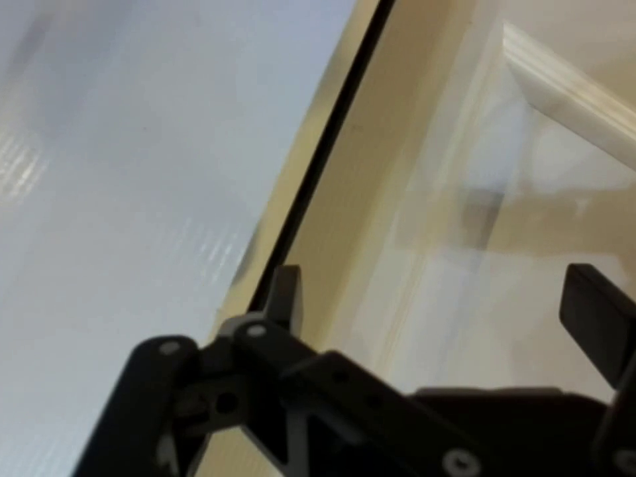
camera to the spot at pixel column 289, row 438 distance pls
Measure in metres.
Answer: The depth is 0.099 m.
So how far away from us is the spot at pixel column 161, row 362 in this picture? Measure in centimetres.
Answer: Depth: 10.3 cm.
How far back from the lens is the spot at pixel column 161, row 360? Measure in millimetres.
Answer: About 104 mm from the camera.
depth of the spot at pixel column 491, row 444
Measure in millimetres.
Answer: 82 mm from the camera.
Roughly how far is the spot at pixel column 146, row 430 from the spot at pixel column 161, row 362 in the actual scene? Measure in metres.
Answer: I get 0.019 m.
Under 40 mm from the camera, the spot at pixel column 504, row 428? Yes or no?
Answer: no
